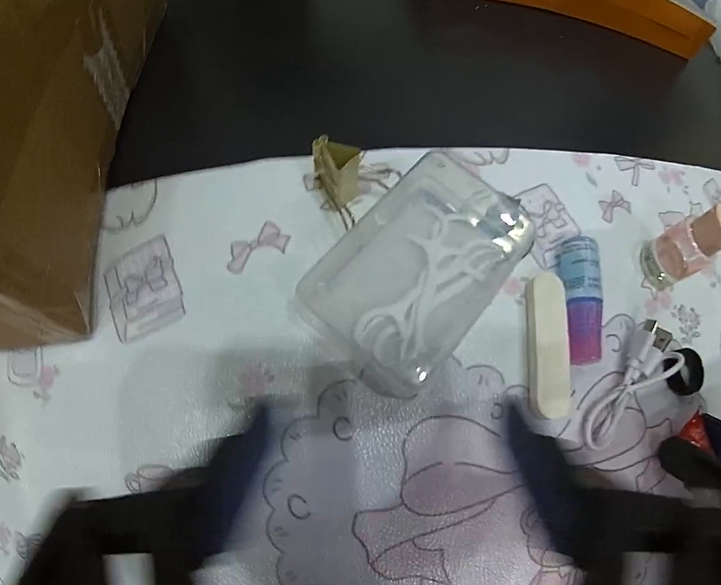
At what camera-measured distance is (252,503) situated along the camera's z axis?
131mm

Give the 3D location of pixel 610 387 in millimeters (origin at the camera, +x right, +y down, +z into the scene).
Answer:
(116, 45, 153)

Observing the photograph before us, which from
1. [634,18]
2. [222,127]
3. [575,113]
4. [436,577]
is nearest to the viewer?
[436,577]

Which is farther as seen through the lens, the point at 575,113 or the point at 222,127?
the point at 575,113

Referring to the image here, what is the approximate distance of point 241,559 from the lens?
0.12m

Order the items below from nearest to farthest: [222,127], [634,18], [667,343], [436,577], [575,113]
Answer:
[436,577] < [667,343] < [222,127] < [575,113] < [634,18]

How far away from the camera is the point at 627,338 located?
161 millimetres

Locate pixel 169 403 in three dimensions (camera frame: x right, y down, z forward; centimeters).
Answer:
(-7.8, 4.4, 14.1)

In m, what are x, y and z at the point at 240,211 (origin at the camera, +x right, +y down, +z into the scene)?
(-0.055, -0.037, 0.170)

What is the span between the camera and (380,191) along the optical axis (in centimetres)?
17.7

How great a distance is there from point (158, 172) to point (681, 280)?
0.30 meters

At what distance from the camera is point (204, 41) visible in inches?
8.41

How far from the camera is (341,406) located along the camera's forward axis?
0.14m

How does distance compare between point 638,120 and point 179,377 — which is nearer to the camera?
point 179,377

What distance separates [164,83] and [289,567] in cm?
26.5

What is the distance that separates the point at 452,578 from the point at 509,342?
0.339 ft

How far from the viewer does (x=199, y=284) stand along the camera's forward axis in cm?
15.8

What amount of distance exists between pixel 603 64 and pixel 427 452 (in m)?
0.32

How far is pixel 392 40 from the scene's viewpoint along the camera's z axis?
219 mm

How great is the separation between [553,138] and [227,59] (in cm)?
20.6

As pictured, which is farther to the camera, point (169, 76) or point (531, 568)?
point (169, 76)

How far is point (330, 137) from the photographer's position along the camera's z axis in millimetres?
187

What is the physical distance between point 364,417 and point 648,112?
30.5 cm
